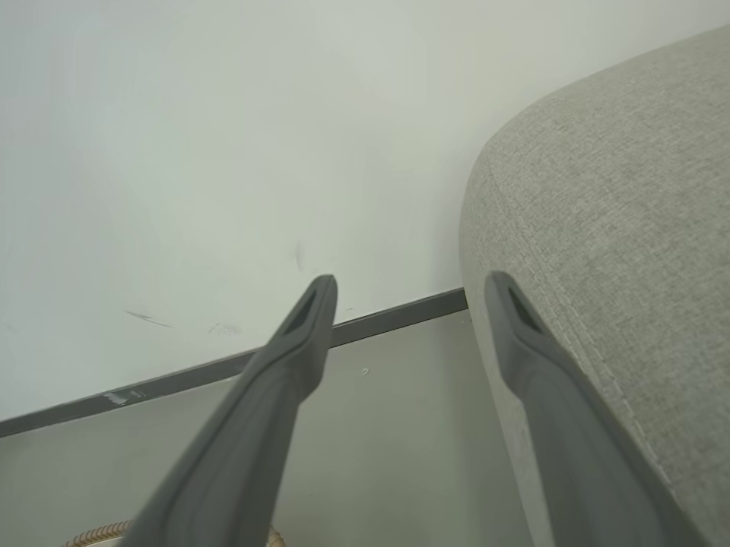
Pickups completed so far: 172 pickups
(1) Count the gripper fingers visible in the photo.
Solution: There are two gripper fingers.
(2) Depth to the grey-green fabric seat at (703, 229), please. Answer in mm.
Solution: 117 millimeters
(3) Next, the distance between the surface at (245, 435) and the surface at (544, 133). Answer in mm.
Solution: 221 millimeters
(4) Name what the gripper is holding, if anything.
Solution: nothing
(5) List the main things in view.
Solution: gripper fingers, grey fabric furniture, white wall, dark baseboard, grey floor, part of a woven-edged item
(6) Would you say the surface at (413, 365) sits under 910 millimeters away from the camera? Answer yes or no.
Solution: Yes
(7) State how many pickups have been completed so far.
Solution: 172 pickups
